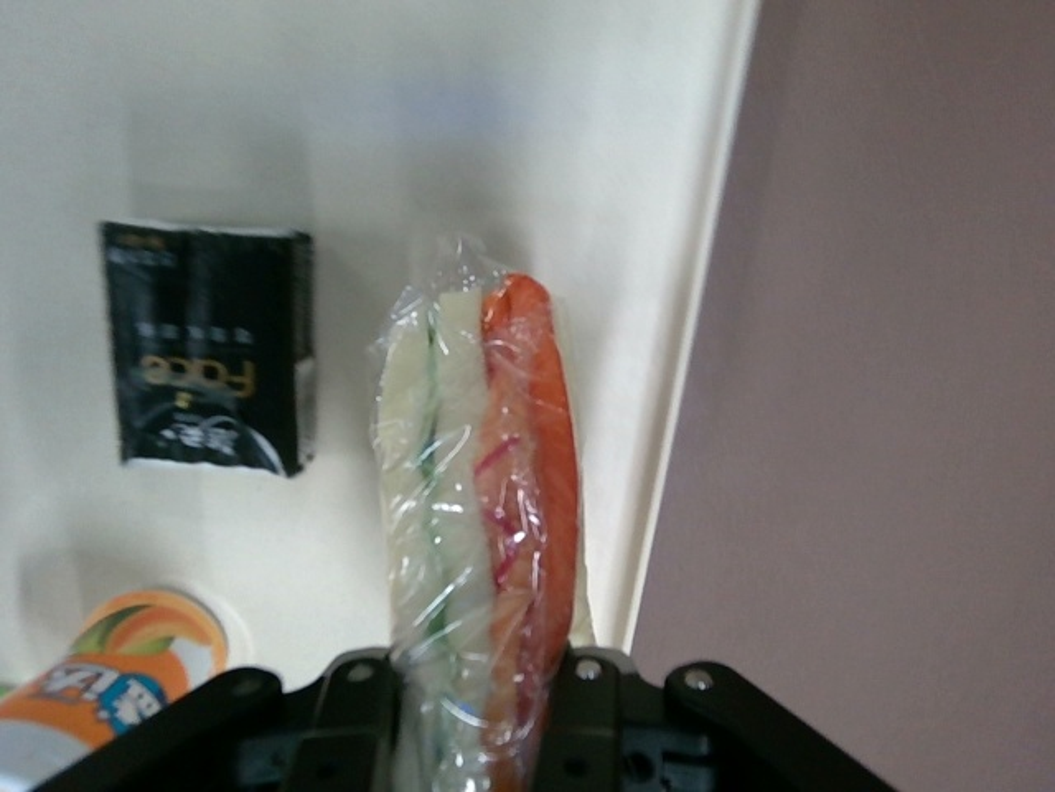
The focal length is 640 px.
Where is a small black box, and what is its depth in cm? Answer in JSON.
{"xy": [210, 304], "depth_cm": 17.7}
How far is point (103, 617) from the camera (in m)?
0.21
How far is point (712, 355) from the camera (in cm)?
21.7
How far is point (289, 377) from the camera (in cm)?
18.6
